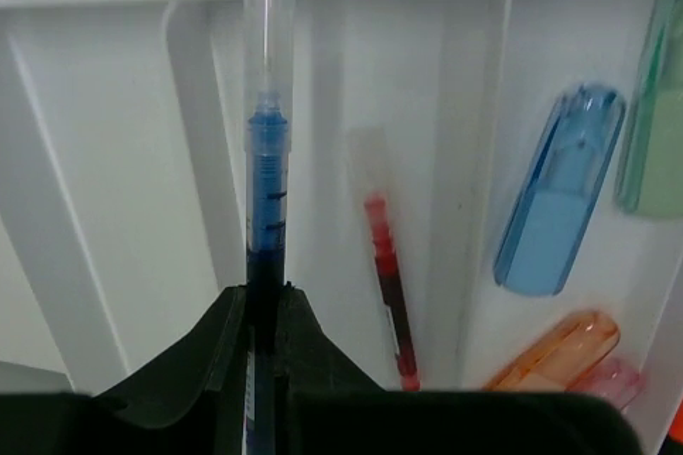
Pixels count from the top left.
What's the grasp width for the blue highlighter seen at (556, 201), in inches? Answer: 1.0
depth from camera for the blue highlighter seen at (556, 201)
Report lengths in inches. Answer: 7.8
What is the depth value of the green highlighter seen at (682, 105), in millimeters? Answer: 172
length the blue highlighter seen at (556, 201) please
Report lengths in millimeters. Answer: 83
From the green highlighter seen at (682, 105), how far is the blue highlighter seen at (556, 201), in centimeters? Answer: 4.7
